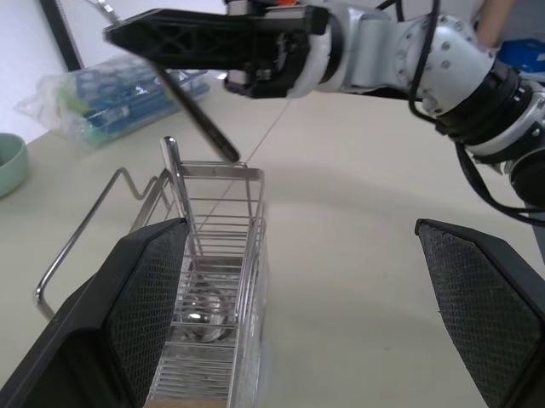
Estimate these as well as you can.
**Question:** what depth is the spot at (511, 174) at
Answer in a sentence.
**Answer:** Looking through the camera, the spot at (511, 174) is about 26.5 centimetres away.

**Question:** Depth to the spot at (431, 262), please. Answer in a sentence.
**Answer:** The camera sees the spot at (431, 262) at a depth of 9.6 centimetres.

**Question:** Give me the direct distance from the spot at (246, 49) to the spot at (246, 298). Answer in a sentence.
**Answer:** Measured point to point, the spot at (246, 49) and the spot at (246, 298) are 15.2 centimetres apart.

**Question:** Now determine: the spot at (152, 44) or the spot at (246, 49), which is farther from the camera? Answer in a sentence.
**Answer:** Out of the spot at (152, 44) and the spot at (246, 49), the one further from the camera is the spot at (246, 49).

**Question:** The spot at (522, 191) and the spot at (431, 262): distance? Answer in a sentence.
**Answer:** In the real scene, the spot at (522, 191) and the spot at (431, 262) are separated by 23.0 centimetres, point to point.

